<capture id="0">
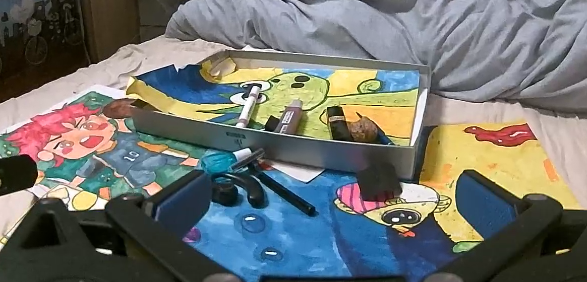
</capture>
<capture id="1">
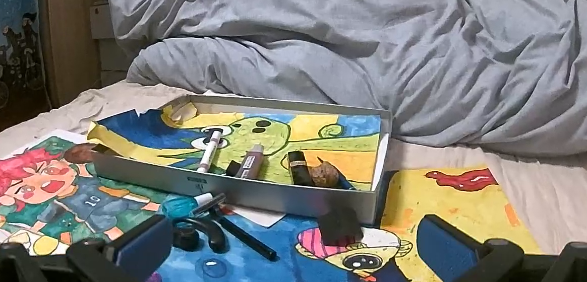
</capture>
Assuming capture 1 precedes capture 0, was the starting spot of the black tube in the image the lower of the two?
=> yes
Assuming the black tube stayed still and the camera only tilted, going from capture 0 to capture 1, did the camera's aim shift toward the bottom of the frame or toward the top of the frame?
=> toward the top of the frame
